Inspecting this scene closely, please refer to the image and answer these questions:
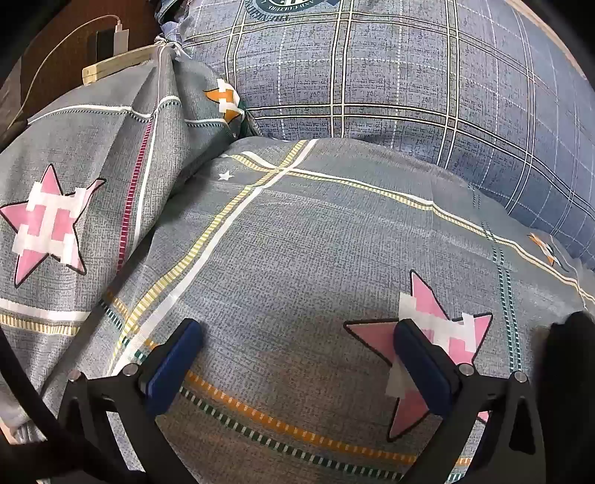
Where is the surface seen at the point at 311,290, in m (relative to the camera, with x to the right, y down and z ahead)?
(0.009, 0.019, 0.124)

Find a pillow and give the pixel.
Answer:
[74,186]

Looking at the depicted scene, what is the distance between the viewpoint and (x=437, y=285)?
0.409 ft

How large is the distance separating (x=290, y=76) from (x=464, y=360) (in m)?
0.340

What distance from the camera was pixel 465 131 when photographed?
0.207 meters

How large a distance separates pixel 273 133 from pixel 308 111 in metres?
0.061

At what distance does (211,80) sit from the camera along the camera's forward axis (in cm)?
23.2

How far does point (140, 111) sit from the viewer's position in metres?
0.157

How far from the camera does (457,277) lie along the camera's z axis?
0.128 m

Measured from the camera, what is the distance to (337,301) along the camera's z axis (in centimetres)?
11.9

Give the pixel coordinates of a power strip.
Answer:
(115, 63)

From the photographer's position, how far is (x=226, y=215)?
170mm

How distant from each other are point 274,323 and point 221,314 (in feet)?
0.095

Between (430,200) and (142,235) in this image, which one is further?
(430,200)

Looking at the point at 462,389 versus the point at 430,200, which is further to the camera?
the point at 430,200

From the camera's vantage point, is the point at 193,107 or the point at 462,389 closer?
the point at 462,389

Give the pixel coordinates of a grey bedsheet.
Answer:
[298, 242]

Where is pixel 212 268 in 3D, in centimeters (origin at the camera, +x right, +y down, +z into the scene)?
(-5.1, 0.8, 13.5)

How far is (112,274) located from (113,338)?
1.69 inches

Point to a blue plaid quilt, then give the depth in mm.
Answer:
(409, 74), 194 mm

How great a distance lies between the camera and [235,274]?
0.434 ft
